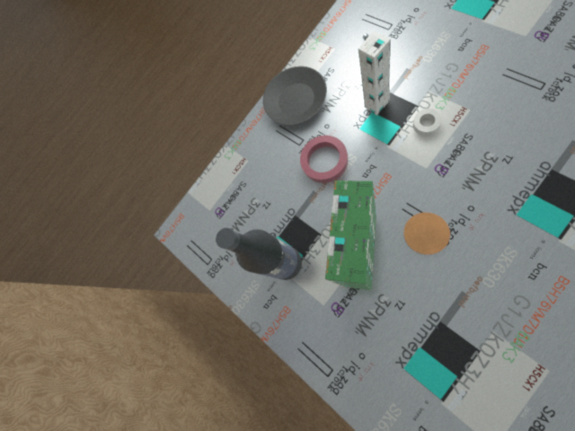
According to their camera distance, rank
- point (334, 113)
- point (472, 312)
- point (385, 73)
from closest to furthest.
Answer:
point (472, 312) < point (385, 73) < point (334, 113)

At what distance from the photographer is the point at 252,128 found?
0.857 meters

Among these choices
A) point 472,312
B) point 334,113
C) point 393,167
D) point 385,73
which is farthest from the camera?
point 334,113

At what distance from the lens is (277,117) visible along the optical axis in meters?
0.825

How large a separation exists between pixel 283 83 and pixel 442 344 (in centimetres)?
70.2

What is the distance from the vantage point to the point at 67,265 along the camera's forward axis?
1781 millimetres

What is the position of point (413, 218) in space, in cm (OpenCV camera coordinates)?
(26.4, 0.7, 68.2)

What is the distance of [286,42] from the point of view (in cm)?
175.1

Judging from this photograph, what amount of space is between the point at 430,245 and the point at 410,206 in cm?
9.3

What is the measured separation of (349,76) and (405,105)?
161 mm

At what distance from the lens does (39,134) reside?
83.68 inches

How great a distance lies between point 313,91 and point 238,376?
2.602ft

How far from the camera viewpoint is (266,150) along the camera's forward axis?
82.8 cm

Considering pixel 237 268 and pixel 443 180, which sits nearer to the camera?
pixel 443 180

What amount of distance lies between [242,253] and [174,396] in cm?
38.0

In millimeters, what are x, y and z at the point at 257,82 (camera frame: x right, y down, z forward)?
(-160, -711, 1738)

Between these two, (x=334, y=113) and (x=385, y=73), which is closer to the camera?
(x=385, y=73)

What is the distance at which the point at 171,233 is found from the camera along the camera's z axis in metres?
0.845

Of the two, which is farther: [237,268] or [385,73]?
[237,268]

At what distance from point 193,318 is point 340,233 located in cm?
72.9

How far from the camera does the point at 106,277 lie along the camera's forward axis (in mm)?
1689

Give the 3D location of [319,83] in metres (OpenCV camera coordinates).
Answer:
(0.080, -0.329, 0.815)

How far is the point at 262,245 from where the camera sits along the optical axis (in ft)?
1.746
